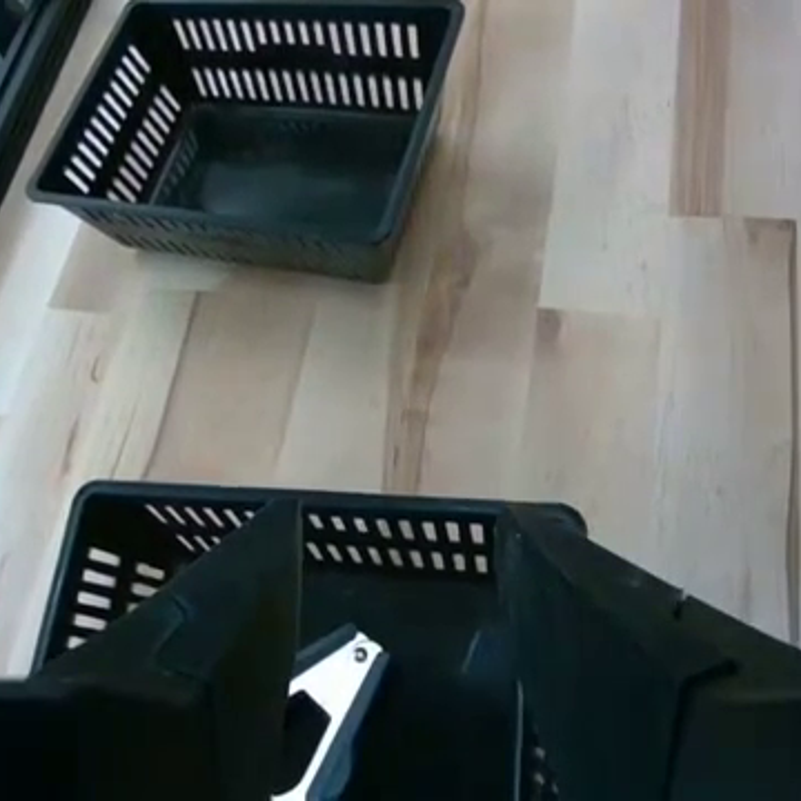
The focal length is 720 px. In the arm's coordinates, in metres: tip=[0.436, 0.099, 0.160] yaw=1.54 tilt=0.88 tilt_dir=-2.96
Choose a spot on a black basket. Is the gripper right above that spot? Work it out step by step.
Black basket: at (116, 581)
Going straight down, the gripper lands at: (475, 674)
Offset right in the image ≈ -0.112 m
Offset up in the image ≈ 0.029 m
Image right, in the arm's axes = (cos(yaw), sin(yaw)) = (cos(1.54), sin(1.54)) = (0.031, 1.000)
Image up, in the arm's axes = (-sin(yaw), cos(yaw)) = (-1.000, 0.031)
Move = offset right · image right + offset up · image up = -0.112 · (0.031, 1.000) + 0.029 · (-1.000, 0.031) = (-0.032, -0.111) m
Target = tip + move = (0.436, 0.099) + (-0.032, -0.111) = (0.404, -0.012) m
Distance to move = √((-0.032)² + (-0.111)²) = 0.116 m
Lined up (within 0.02 m)? 0.116 ≥ 0.02, so no
